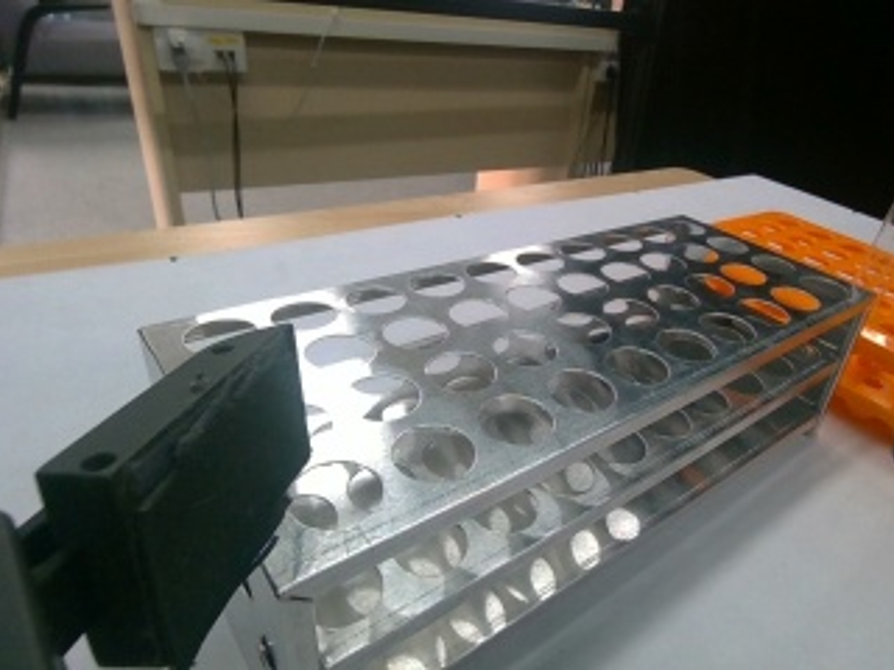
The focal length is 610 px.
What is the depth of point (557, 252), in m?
0.24
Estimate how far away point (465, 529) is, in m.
0.14
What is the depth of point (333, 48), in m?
1.45
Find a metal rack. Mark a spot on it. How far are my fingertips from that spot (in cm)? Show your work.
Where the fingertips would meet: pixel (590, 369), depth ≈ 11.2 cm
Metal rack: pixel (535, 378), depth ≈ 16.6 cm
Ahead = object depth − fingertip depth = 16.6 − 11.2 = 5.4 cm
Right of the fingertips ≈ -1.0 cm
Down from the fingertips ≈ 0.6 cm
Distance = √(ahead² + right² + down²) = √(5.4² + (-1.0)² + 0.6²) = 5.5 cm
